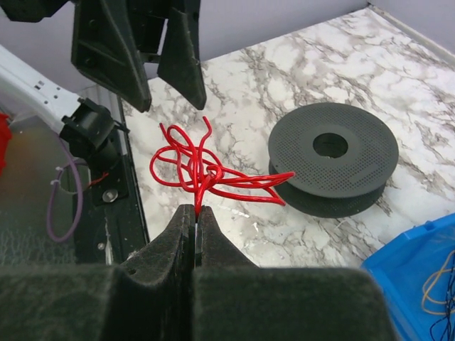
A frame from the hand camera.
**Exceeds 4 in in width: the black perforated spool at (332,142)?**
Yep.

**Can you see whether the blue bin or the black perforated spool at (332,142) is farther from the camera?**
black perforated spool

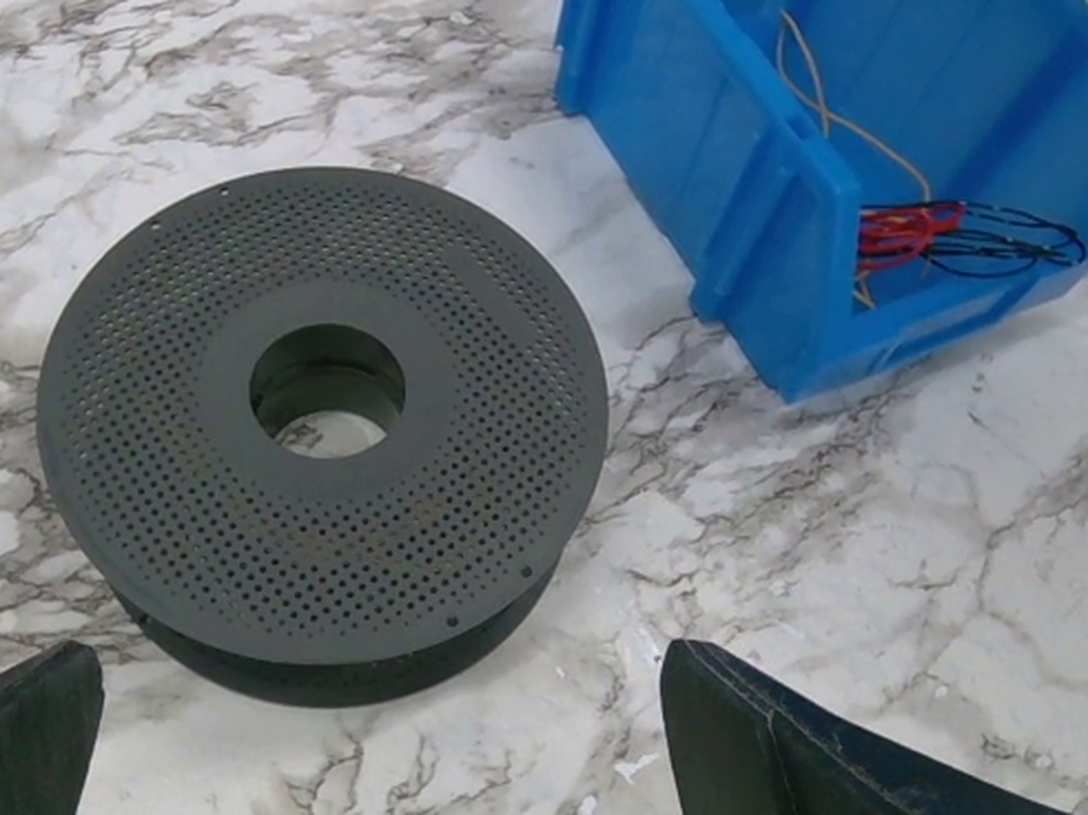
**Can you see whether the blue bin or the black perforated spool is farther from the camera?**
blue bin

